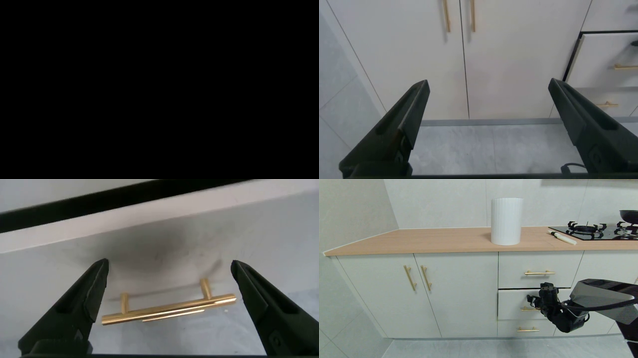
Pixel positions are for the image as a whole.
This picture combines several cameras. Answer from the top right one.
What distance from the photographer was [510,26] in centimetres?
50.5

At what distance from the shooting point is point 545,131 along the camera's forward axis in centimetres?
84.9

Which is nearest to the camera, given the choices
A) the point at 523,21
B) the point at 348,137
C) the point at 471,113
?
the point at 523,21

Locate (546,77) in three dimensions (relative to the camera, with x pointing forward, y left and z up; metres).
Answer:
(0.633, -0.274, 0.055)

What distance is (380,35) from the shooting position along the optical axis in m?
0.522

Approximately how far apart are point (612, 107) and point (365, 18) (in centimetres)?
105.3

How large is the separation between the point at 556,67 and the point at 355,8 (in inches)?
26.88

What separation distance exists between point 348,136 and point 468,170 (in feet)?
1.614

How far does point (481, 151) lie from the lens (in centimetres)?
79.2

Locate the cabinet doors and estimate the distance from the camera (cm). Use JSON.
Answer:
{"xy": [464, 54], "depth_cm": 57.0}

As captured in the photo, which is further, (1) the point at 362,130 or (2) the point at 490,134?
(2) the point at 490,134

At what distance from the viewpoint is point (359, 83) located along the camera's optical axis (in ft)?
2.067

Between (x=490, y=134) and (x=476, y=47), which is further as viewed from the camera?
(x=490, y=134)

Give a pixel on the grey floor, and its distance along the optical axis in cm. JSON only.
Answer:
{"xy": [484, 144], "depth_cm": 81.6}

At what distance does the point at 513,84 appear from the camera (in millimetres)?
654

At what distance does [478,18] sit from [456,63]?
0.175 m

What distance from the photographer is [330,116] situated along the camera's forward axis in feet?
1.683

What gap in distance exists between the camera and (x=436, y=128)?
88.5 centimetres

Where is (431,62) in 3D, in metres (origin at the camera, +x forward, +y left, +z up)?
(0.585, 0.165, 0.106)
